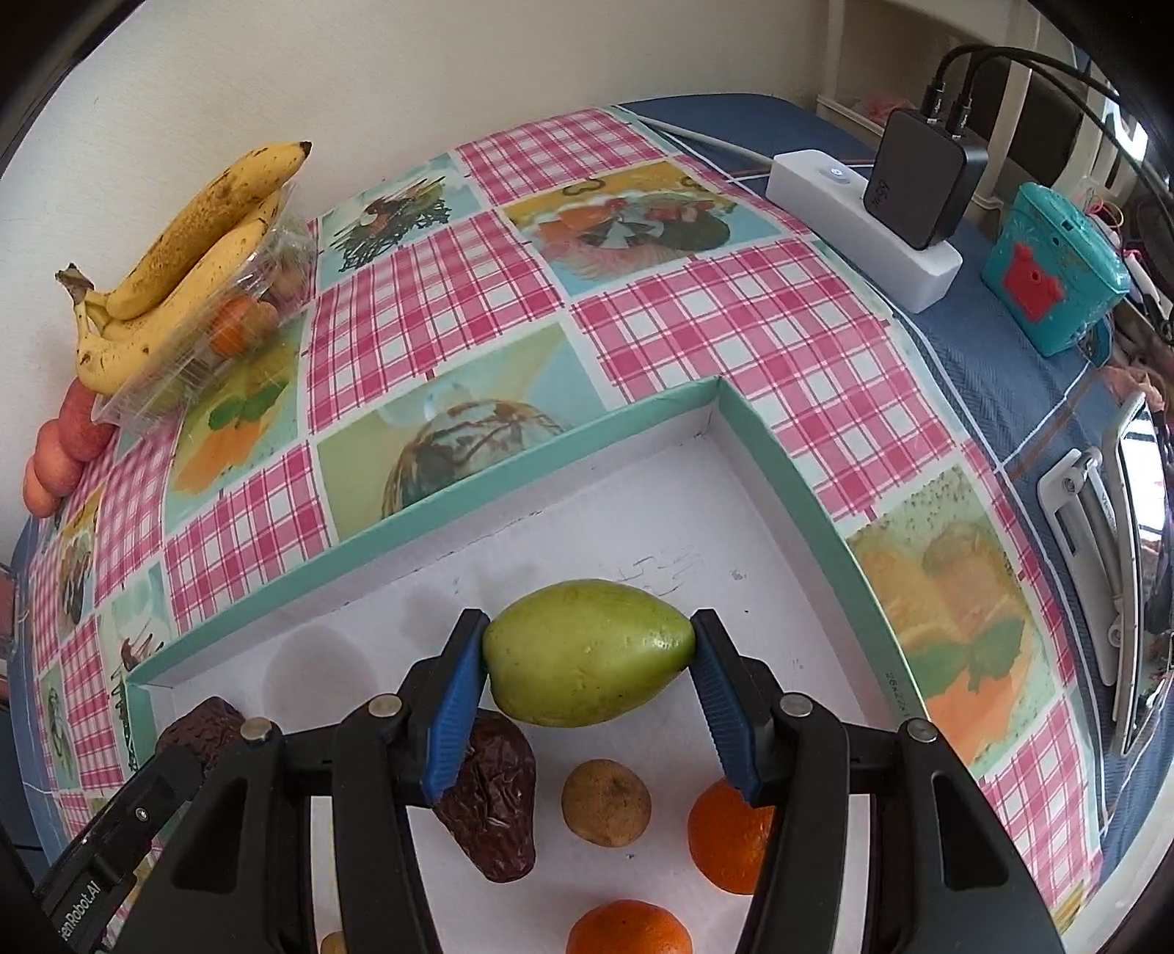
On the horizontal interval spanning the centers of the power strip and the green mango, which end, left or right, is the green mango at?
left
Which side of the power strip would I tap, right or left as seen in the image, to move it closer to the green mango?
right
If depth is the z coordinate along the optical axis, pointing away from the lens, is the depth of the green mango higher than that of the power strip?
no
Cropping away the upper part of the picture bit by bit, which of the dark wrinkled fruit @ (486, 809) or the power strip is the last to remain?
the dark wrinkled fruit
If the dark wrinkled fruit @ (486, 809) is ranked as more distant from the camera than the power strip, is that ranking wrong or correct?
wrong
